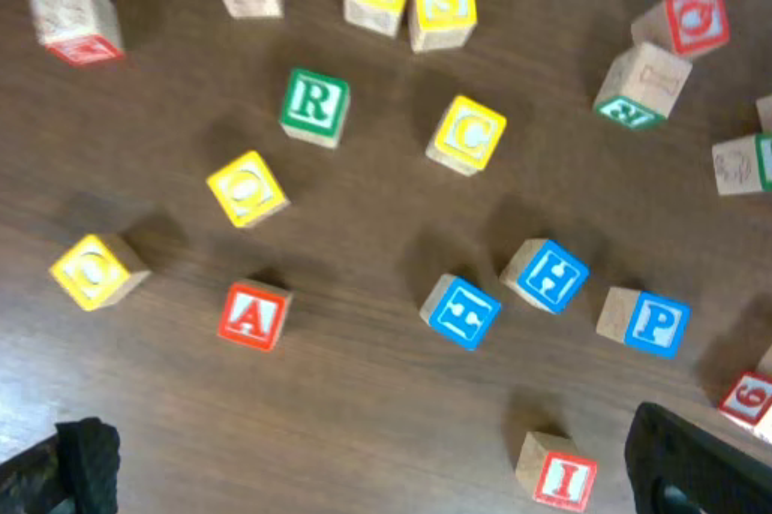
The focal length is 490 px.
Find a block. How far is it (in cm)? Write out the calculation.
Pixel: (98, 270)
Endpoints: (70, 296), (128, 246)
Span in the image = sqrt((128 - 70)**2 + (296 - 246)**2) = 77 px
True span ~ 4.0 cm
Depth = focal length * true span / span in the image = 490 * 4.0 / 77 = 25.5 cm
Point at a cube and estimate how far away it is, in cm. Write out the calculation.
Pixel: (645, 81)
Endpoints: (609, 70), (673, 103)
Span in the image = sqrt((673 - 609)**2 + (103 - 70)**2) = 72 px
True span ~ 3.9 cm
Depth = focal length * true span / span in the image = 490 * 3.9 / 72 = 26.5 cm
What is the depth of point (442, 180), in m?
0.287
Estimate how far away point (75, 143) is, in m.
0.282
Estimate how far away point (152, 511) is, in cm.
29.7
